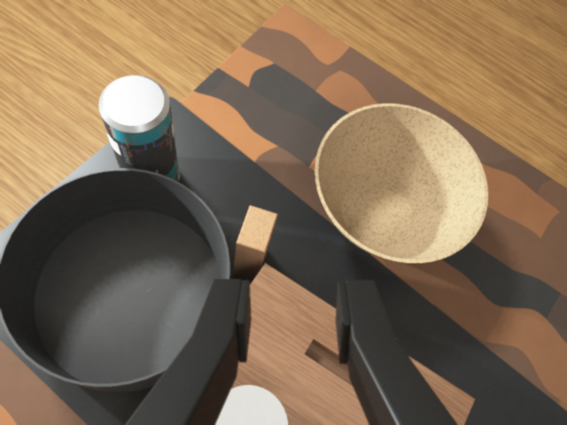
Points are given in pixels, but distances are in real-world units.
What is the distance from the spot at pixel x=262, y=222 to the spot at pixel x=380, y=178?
0.178 m

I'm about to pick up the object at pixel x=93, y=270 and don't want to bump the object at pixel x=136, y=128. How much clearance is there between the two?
0.005 m

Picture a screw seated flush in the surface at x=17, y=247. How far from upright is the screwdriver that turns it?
90°

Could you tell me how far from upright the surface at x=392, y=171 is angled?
29°

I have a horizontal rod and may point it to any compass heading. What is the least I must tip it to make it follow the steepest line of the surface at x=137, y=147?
90°

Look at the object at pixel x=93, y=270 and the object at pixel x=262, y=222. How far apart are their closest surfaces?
0.007 m

